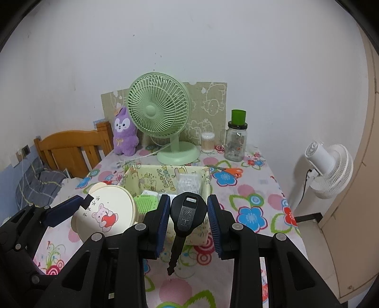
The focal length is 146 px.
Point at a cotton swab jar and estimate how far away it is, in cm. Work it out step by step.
Location: (208, 142)
Edges: (207, 132), (207, 153)
Size in the image = 153 - 132 = 21 px
True size ≈ 8.6 cm
Depth = focal length × true size / size in the image = 146 × 8.6 / 21 = 59.8 cm
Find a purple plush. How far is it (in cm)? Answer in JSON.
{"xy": [124, 131], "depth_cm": 56.9}
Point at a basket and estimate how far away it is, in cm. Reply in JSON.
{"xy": [151, 176], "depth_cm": 36.0}
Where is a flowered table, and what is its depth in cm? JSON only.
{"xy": [256, 213], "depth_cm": 32.2}
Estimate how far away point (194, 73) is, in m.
0.509
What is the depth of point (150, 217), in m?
0.089
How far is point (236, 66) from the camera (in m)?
0.471
